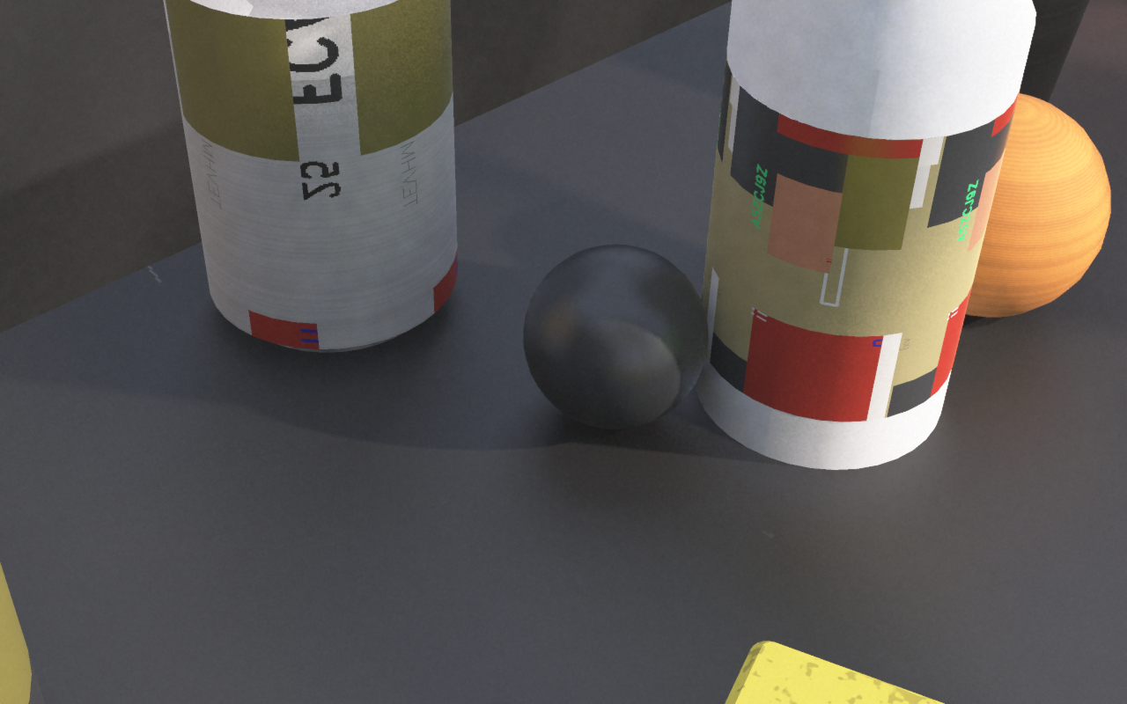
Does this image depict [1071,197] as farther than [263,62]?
Yes

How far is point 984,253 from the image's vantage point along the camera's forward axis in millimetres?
362

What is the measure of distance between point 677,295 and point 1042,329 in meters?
0.112

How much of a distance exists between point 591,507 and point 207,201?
11.5 cm

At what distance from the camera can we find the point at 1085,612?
1.047 ft

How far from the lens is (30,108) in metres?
0.693

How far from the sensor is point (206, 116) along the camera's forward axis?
338mm

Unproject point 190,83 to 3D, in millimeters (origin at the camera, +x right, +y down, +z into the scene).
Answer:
(-82, -59, 336)

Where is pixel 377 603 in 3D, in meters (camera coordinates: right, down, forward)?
(-0.039, 0.052, 0.317)

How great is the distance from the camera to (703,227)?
0.424 metres

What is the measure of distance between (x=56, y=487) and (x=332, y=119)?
103 mm

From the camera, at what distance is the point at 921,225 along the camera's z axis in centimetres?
30.8

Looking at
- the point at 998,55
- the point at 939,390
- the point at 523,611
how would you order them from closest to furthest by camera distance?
the point at 998,55 → the point at 523,611 → the point at 939,390

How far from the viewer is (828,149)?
0.298 metres

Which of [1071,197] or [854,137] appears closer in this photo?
[854,137]

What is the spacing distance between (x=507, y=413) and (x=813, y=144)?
4.14 inches

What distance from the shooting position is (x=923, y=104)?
28.9 cm

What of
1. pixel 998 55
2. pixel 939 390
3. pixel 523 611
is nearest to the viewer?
pixel 998 55

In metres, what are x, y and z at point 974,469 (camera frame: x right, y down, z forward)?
(0.095, 0.027, 0.352)

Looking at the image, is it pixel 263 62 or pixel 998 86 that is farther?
pixel 263 62

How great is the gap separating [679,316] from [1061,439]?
0.100 metres

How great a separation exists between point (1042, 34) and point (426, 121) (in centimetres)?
18.1

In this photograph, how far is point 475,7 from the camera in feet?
2.827
